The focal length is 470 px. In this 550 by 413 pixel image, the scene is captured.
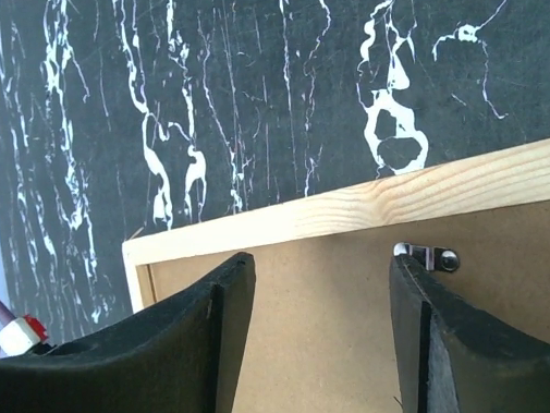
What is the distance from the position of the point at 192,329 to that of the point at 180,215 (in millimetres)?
190

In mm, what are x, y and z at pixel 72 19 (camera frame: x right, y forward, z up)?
(-141, 356, 133)

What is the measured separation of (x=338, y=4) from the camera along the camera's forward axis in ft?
0.561

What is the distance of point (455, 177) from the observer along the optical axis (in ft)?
0.400

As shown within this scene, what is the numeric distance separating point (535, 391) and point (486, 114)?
107mm

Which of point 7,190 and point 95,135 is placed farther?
point 7,190

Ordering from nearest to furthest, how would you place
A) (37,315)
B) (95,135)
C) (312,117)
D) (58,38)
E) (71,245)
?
(312,117), (95,135), (58,38), (71,245), (37,315)

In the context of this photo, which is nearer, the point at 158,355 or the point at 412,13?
the point at 158,355

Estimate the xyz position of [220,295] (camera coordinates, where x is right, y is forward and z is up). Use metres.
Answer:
(-0.012, 0.109, -0.020)

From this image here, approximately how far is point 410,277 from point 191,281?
0.528 feet

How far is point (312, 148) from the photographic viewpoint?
190 mm

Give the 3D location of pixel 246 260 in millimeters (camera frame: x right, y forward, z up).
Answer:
(-8, 140, -16)

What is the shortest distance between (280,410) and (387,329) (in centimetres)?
7.9

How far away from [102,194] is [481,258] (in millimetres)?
288

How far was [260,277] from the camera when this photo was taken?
8.25 inches

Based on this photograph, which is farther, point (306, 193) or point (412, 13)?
point (306, 193)

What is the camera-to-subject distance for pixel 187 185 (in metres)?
0.264

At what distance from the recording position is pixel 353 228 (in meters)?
0.158

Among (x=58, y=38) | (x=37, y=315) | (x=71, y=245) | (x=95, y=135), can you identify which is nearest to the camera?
(x=95, y=135)

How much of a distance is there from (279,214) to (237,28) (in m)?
0.091

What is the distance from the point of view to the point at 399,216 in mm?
142

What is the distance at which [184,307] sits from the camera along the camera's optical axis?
0.327ft

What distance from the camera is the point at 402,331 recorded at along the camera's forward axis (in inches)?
4.47
